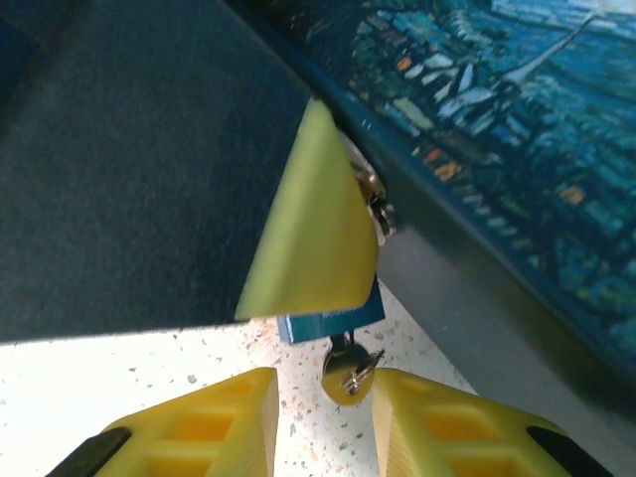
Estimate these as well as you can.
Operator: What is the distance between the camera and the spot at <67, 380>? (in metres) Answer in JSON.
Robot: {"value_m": 0.145}
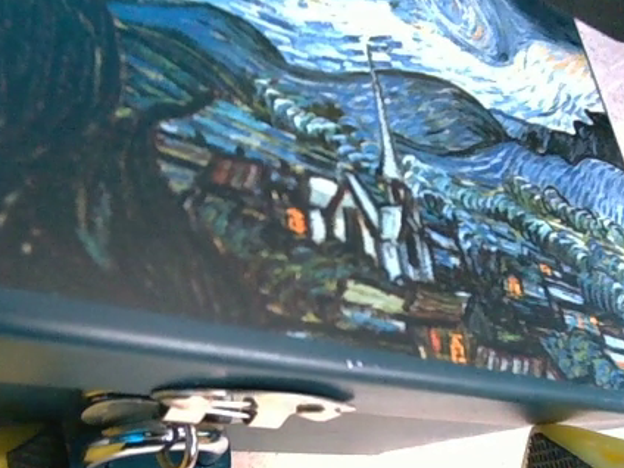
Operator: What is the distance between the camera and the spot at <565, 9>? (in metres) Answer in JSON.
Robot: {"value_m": 0.113}
